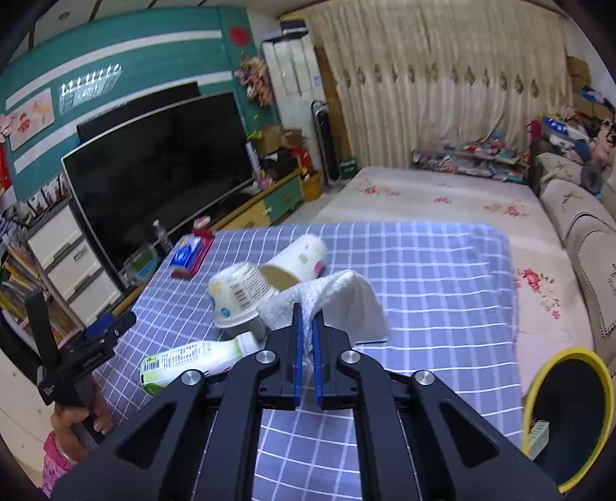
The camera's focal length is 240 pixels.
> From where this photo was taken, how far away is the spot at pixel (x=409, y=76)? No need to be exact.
approximately 1.7 m
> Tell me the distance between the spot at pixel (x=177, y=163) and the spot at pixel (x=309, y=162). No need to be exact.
approximately 1.3 m
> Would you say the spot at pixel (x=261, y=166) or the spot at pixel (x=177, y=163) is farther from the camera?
the spot at pixel (x=261, y=166)
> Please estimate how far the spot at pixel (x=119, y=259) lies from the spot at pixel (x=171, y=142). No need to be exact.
approximately 0.8 m
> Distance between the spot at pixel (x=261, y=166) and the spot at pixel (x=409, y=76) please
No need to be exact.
approximately 1.8 m
